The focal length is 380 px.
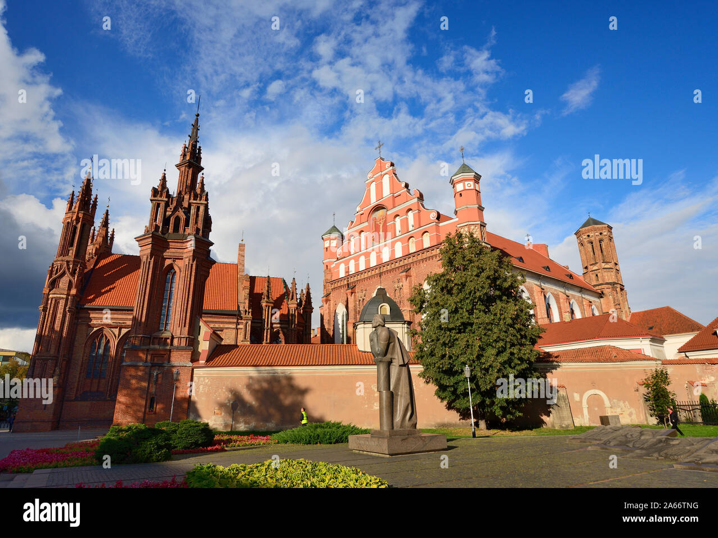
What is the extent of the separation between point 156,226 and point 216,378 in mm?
11332

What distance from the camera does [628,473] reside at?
273 inches

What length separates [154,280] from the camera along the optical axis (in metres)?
24.6

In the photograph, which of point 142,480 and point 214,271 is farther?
point 214,271

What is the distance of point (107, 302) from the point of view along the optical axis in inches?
1236

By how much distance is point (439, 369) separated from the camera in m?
23.0

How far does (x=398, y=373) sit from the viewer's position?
10253 mm

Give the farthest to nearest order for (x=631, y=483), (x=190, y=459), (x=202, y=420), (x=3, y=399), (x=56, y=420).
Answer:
(x=3, y=399)
(x=56, y=420)
(x=202, y=420)
(x=190, y=459)
(x=631, y=483)

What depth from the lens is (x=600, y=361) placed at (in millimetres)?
25811

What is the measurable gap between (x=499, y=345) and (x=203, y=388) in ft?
56.5

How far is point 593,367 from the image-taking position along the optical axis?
2580cm

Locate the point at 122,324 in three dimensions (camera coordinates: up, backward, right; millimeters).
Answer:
(-4491, -31016, -19260)

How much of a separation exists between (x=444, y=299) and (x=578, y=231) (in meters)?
51.1

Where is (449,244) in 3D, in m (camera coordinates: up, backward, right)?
(1.58, -24.75, 5.91)

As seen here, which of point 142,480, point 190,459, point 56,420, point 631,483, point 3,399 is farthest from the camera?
point 3,399

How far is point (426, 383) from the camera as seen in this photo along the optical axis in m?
24.6

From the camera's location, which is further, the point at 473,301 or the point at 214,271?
the point at 214,271

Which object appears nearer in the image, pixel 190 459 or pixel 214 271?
pixel 190 459

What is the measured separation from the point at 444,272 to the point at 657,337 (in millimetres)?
21216

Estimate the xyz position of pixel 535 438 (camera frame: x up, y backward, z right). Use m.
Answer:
(-7.10, -15.89, 7.41)

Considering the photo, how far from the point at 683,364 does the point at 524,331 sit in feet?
52.8

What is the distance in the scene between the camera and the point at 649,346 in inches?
1197
